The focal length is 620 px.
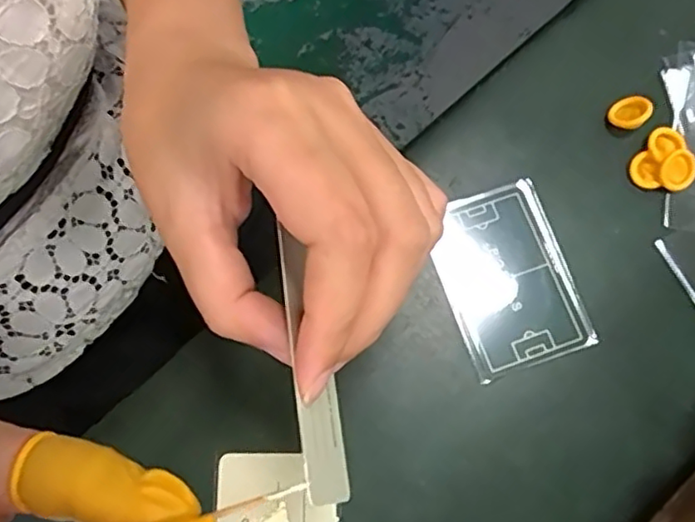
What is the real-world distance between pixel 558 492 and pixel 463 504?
43mm

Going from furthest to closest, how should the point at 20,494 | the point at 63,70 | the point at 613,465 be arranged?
the point at 613,465, the point at 63,70, the point at 20,494

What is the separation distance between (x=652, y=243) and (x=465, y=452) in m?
0.141

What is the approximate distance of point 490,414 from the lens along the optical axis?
0.949ft

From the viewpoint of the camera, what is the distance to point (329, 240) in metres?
0.156

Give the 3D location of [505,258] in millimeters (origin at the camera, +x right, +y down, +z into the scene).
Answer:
(78, -1, 305)

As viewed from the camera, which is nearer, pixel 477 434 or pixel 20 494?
pixel 20 494

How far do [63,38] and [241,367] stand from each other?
159 mm

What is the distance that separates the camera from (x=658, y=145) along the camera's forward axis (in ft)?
1.031

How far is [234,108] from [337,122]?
2.8 centimetres

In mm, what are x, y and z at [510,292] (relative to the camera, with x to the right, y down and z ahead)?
(80, 15, 301)

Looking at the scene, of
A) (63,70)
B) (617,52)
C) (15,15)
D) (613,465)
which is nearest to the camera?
(15,15)

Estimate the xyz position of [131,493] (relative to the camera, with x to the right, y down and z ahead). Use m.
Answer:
(-0.055, 0.059, 0.157)

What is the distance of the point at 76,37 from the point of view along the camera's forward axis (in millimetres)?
256

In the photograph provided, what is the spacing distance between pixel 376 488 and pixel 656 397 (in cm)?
13.9

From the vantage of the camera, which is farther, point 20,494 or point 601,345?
point 601,345

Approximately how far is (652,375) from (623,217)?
0.259ft

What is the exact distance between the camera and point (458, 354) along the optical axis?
297mm

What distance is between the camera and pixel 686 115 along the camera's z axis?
324 millimetres

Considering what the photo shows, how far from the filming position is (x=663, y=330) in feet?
0.984

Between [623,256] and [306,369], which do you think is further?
[623,256]

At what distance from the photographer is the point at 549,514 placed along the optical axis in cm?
27.8

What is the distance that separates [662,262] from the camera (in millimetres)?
308
